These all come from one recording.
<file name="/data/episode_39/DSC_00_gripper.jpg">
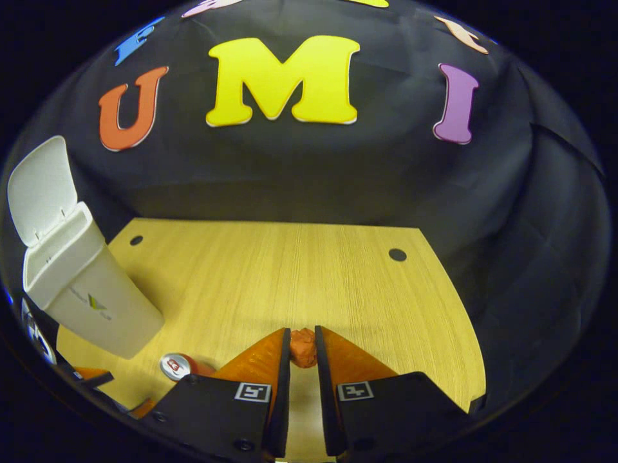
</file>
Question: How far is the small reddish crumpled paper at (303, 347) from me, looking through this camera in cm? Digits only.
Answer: 11.4

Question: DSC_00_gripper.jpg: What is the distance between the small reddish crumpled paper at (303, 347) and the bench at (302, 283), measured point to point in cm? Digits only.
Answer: 32.8

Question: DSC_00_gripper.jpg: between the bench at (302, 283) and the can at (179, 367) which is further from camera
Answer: bench

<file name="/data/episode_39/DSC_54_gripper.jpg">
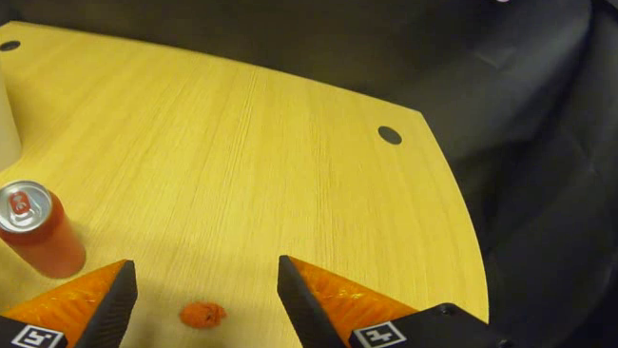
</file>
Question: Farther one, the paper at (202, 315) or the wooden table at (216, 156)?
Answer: wooden table

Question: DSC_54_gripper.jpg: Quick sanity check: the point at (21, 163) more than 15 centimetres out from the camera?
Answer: Yes.

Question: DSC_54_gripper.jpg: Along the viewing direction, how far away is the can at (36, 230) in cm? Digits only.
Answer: 13.2

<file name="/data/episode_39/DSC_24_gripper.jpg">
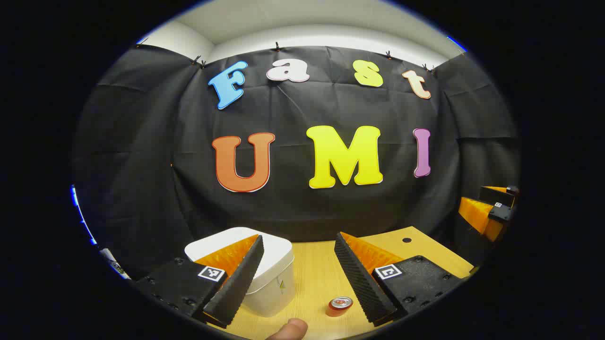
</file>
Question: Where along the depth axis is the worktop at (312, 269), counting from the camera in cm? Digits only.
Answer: 46.3

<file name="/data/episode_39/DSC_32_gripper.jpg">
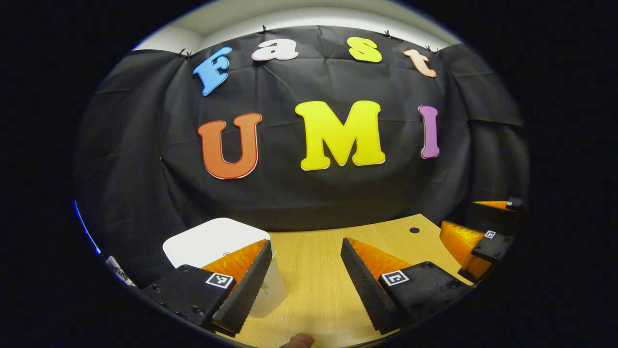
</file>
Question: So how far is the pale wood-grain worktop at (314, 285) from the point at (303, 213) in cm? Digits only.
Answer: 32.2

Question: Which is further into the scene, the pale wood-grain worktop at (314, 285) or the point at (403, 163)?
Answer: point at (403, 163)

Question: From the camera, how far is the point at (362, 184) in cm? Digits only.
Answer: 57.6

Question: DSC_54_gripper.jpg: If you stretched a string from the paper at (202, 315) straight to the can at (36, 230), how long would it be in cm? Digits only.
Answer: 16.0

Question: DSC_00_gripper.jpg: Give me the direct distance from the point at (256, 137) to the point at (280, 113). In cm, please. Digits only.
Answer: 8.5

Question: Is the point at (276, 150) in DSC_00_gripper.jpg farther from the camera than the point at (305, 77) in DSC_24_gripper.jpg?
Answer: No.

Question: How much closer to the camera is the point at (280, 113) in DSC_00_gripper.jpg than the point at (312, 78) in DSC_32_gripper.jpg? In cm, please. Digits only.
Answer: 11.4

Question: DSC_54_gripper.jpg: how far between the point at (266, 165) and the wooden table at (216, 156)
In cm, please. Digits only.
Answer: 6.6

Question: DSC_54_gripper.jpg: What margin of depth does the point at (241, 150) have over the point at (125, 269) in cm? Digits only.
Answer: 27.5

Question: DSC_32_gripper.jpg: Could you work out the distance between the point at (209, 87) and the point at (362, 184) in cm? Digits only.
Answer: 84.8

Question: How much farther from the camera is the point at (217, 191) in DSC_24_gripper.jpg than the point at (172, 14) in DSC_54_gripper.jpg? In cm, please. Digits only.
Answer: 18.7

